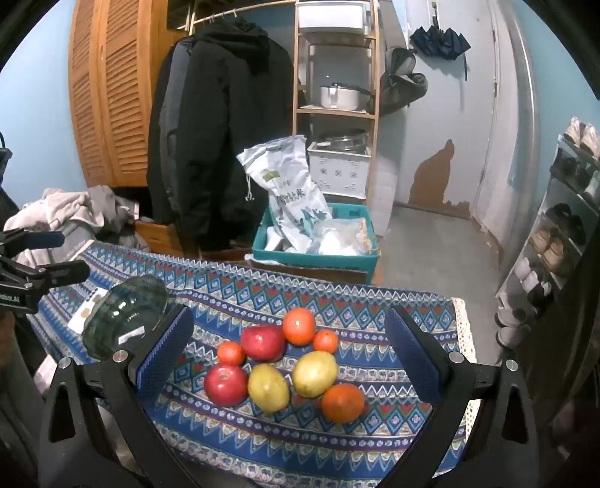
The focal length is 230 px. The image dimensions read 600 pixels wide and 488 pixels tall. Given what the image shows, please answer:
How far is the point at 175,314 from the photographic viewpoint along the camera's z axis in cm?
9.3

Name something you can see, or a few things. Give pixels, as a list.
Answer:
- shoe rack (555, 244)
- patterned tablecloth (300, 451)

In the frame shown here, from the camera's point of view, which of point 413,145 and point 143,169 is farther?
point 413,145

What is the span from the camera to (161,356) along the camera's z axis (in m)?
0.072

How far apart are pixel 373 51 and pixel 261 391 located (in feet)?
3.867

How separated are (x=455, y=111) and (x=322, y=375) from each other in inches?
66.49

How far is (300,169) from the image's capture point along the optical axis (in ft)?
2.309

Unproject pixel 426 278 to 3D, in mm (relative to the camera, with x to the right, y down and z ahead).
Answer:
(678, 175, 997)

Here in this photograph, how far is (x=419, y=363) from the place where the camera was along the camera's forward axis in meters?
0.070

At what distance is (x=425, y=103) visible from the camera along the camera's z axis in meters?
1.115

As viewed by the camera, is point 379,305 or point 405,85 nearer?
point 379,305

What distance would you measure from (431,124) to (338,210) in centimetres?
109.2

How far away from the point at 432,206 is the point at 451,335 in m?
1.469

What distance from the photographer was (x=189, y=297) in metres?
0.449

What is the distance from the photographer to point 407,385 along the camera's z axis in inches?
11.84

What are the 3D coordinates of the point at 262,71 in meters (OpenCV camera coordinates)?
(-0.101, -0.628, 0.679)

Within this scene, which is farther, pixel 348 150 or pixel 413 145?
pixel 413 145

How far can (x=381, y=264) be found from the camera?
1.101 metres
